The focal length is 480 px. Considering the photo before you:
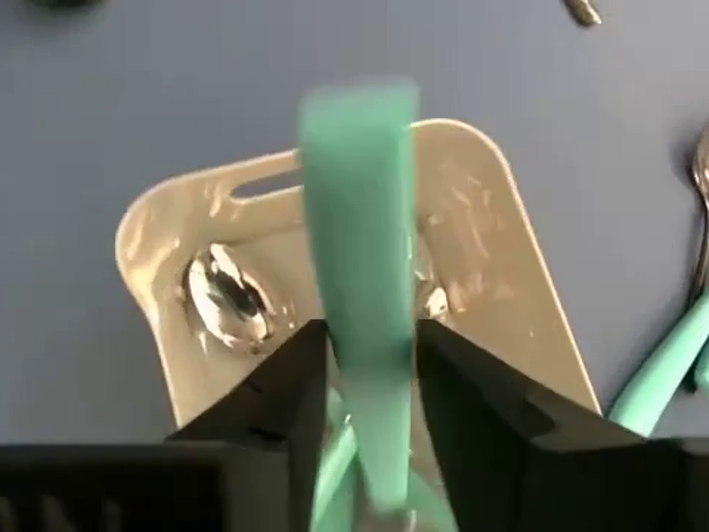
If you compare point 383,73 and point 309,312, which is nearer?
point 309,312

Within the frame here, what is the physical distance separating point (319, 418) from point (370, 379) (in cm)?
2.4

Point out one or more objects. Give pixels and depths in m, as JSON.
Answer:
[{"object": "handle", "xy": [362, 253], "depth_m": 0.088}, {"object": "tray", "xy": [163, 222], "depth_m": 0.163}]

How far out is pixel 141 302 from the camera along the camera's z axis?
0.15m

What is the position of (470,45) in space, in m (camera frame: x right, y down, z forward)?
(0.068, -0.129, 0.283)

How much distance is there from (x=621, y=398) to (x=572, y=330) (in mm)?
41

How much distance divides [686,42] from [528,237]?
0.24 meters

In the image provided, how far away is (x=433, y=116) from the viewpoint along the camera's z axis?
0.27 metres

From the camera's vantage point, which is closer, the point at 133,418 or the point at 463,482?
the point at 463,482

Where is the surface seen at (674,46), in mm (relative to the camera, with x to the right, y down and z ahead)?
(203, -139, 310)

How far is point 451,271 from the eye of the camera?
0.762 feet

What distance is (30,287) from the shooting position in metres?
0.21

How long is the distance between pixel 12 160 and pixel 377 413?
21.4 cm

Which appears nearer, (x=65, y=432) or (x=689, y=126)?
(x=65, y=432)

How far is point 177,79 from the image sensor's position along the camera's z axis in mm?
245

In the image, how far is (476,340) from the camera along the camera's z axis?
22.8 centimetres

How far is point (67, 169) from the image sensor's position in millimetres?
225

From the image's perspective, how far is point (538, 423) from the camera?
62 millimetres
